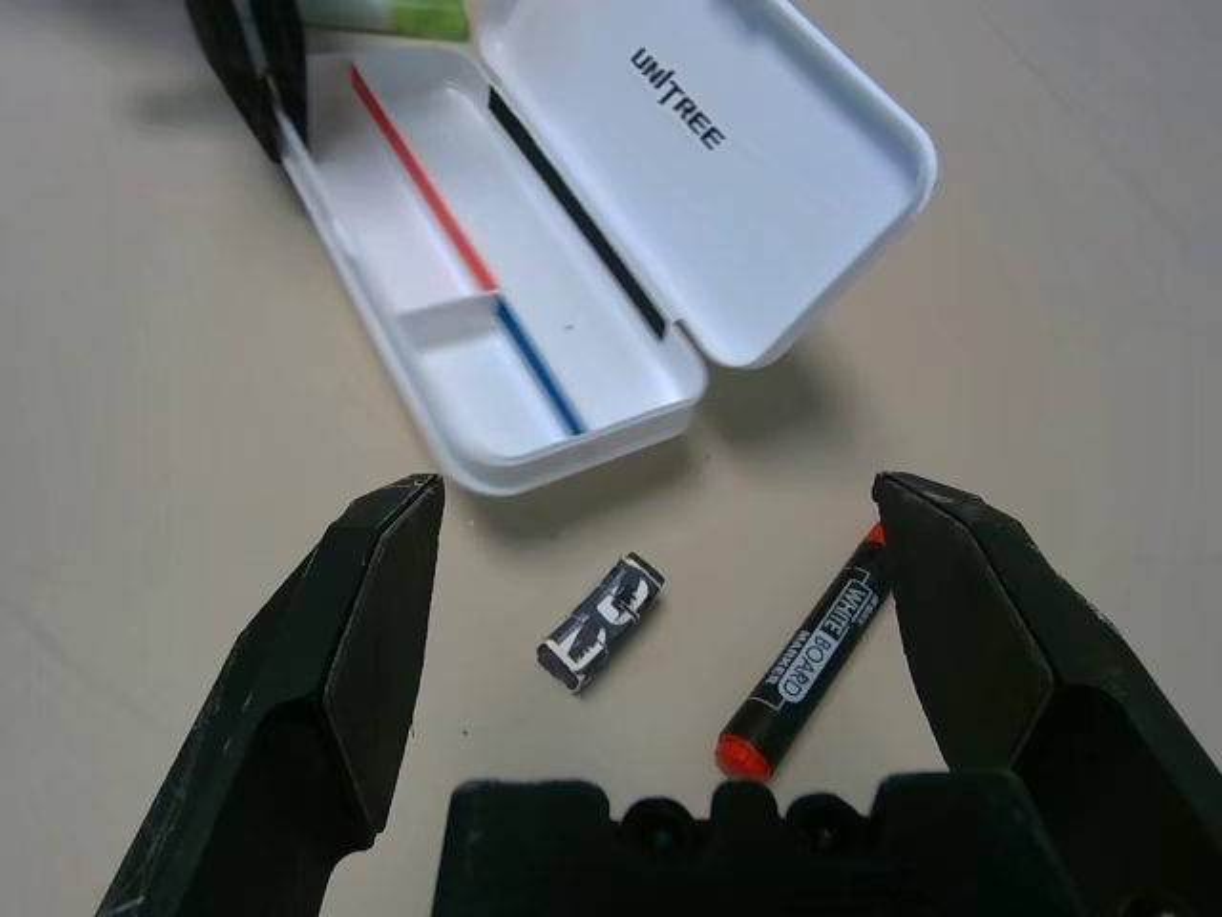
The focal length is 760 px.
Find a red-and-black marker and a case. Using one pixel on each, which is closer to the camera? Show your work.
Red-and-black marker: at (783, 702), depth ≈ 22.1 cm
Case: at (613, 205), depth ≈ 28.0 cm
Compare the depths: 22.1 < 28.0
Answer: red-and-black marker
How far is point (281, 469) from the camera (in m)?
0.229
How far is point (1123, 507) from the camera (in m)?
0.305
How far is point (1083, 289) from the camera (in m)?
0.372
